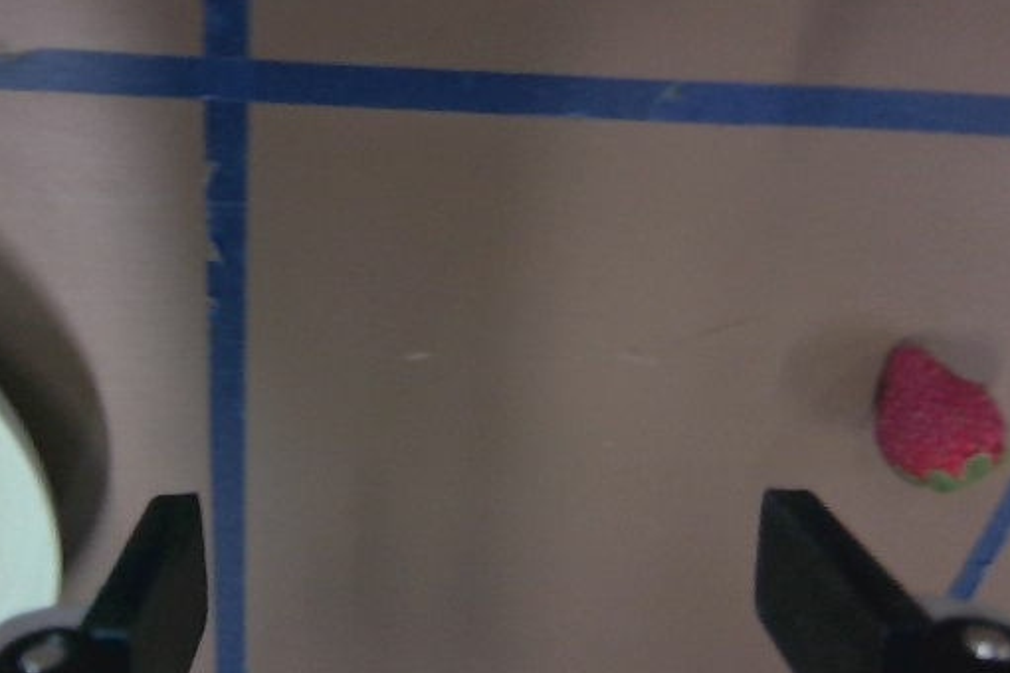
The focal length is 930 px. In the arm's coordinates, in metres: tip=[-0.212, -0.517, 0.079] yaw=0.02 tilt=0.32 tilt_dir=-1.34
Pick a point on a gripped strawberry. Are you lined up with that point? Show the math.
Gripped strawberry: pixel (939, 422)
Spot straight below the gripper: (438, 279)
Offset right in the picture ≈ 0.124 m
Offset up in the picture ≈ -0.036 m
Picture right, in the arm's axes = (cos(yaw), sin(yaw)) = (cos(0.02), sin(0.02)) = (1.000, 0.020)
Picture up, in the arm's axes = (-sin(yaw), cos(yaw)) = (-0.020, 1.000)
Move = offset right × picture right + offset up × picture up = 0.124 × (1.000, 0.020) + (-0.036) × (-0.020, 1.000) = (0.125, -0.034) m
Target = tip + move = (-0.212, -0.517) + (0.125, -0.034) = (-0.087, -0.551) m
Length of the move = √(0.125² + (-0.034)²) = 0.130 m
Lined up (within 0.02 m)? 0.130 ≥ 0.02, so no
